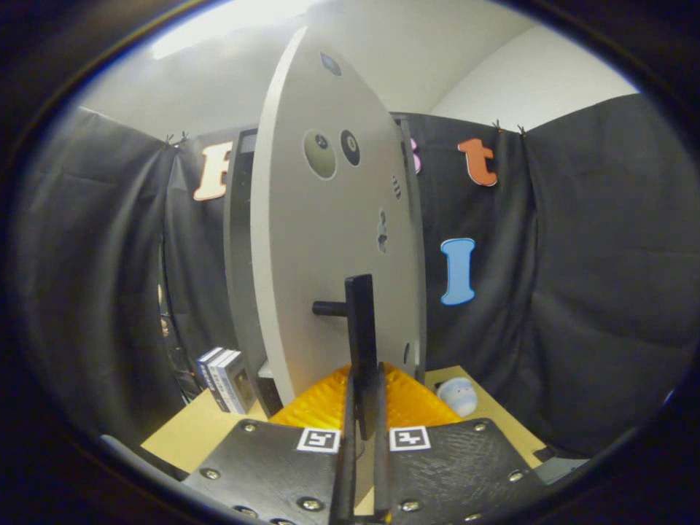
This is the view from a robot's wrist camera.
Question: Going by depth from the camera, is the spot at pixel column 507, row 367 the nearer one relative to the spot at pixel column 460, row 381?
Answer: no

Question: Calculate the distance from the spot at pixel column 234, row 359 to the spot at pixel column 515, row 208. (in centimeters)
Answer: 130.7

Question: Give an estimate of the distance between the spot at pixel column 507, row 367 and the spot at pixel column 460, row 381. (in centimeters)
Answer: 49.9

